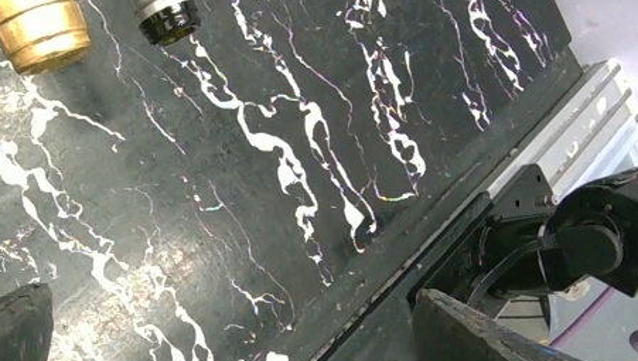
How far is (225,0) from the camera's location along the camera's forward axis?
1.332ft

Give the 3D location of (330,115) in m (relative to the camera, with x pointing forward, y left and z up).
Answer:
(0.446, -0.007, 0.046)

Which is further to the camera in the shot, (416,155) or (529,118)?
(529,118)

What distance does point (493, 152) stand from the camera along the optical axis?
55.7cm

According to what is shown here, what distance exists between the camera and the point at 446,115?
1.712 ft

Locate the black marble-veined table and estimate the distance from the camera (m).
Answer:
[217,167], 0.382 m

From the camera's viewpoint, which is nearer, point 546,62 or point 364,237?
point 364,237

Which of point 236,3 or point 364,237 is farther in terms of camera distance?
point 364,237

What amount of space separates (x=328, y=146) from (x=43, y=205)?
0.667 ft

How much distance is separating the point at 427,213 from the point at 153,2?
292 mm

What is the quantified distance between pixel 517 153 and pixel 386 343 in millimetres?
231

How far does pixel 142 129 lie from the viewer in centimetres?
35.5

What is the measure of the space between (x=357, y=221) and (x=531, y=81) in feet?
0.852

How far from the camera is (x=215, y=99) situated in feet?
1.277

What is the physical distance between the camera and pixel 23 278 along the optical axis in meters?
0.300

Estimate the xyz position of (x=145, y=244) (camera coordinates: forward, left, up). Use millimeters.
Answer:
(344, 101, -37)

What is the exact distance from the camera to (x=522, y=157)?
0.580 m

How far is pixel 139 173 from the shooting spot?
349 mm
